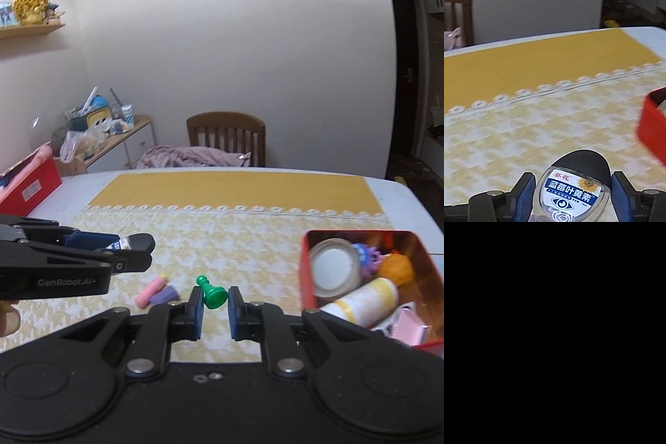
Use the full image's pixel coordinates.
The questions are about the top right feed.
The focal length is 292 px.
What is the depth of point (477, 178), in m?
0.315
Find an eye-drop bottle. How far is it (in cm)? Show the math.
Position in the image: (571, 196)
Edges: (542, 175), (605, 206)
Apparent size = √((605 - 542)² + (206 - 175)²) = 70 px
Physical size ≈ 3.7 cm
Depth = focal length × physical size / apparent size = 292 × 3.7 / 70 = 15.4 cm
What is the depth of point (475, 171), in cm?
32.2
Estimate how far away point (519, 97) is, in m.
0.436
